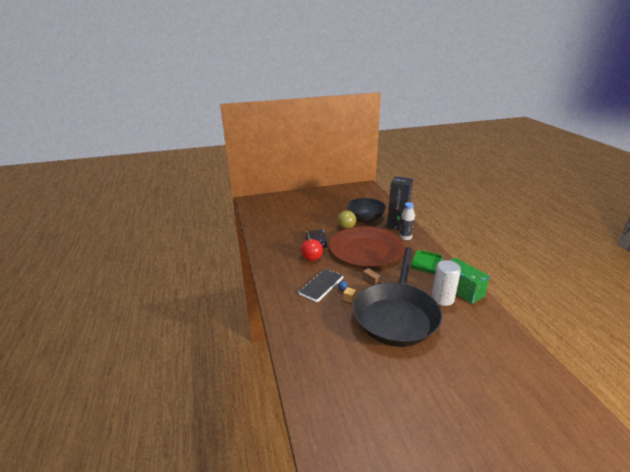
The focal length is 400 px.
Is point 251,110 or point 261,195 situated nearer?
point 251,110

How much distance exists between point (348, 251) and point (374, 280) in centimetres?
20.5

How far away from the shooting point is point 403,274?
1223 mm

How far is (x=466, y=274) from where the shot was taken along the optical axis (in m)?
1.176

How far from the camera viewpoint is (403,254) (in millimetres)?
1377

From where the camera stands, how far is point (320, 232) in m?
1.500

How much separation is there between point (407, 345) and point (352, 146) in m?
1.105

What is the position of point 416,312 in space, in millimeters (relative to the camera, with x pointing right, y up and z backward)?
(292, -219, -1146)

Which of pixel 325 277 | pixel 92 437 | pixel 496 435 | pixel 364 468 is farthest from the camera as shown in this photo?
pixel 92 437

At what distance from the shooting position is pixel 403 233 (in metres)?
1.490

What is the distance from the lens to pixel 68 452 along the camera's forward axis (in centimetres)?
176.9

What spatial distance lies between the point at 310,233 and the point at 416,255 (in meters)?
0.392

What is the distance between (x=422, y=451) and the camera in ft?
2.617

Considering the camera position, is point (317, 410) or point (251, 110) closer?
point (317, 410)

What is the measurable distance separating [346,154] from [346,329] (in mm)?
1025

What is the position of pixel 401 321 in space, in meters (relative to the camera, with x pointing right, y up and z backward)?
(0.240, -0.237, -1.116)

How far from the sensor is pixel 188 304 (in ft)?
8.614
